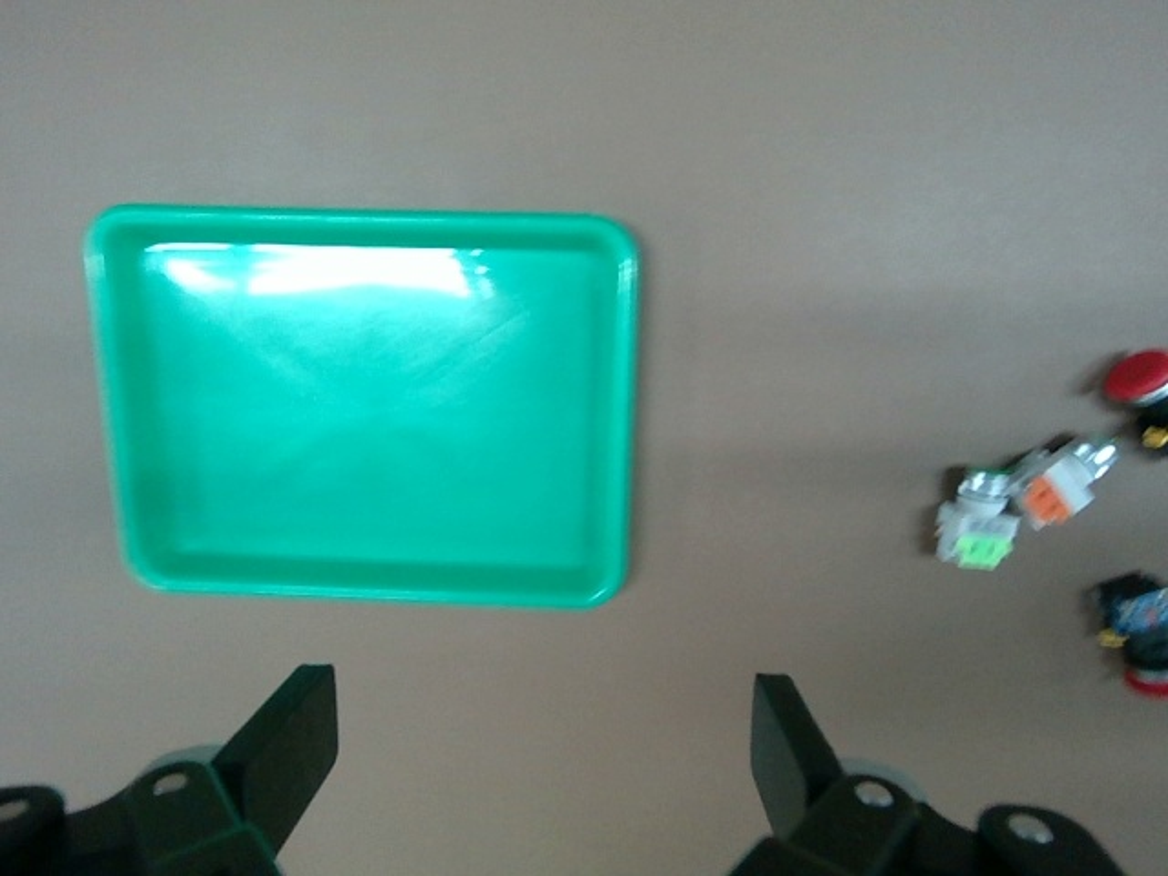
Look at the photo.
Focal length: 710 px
In the real world, how wide is the green tray? Answer: 337 millimeters.
Please tell me the depth of the green tray as seen from the camera. Answer: 471 millimeters.
The red-capped button at pixel <1137, 378> — depth? Answer: 435 millimeters.
